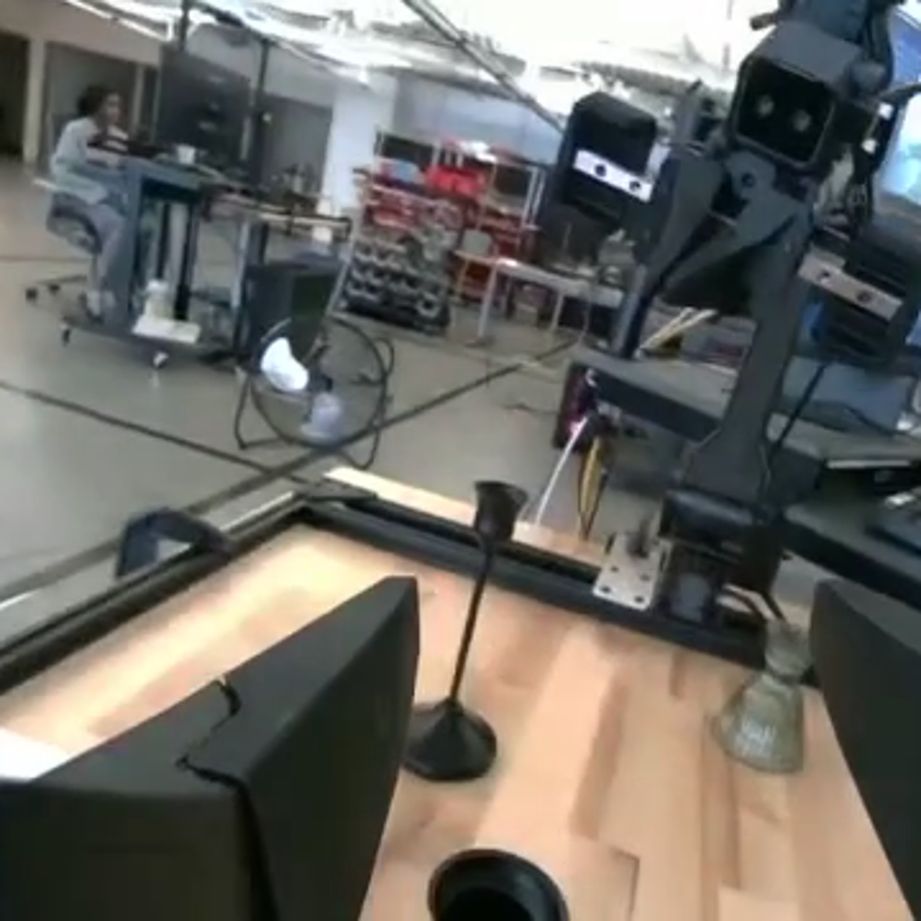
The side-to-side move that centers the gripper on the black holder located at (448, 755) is 6.7cm to the left.
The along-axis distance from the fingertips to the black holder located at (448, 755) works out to 30.2cm.
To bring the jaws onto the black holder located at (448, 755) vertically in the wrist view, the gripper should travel 26.9cm down.
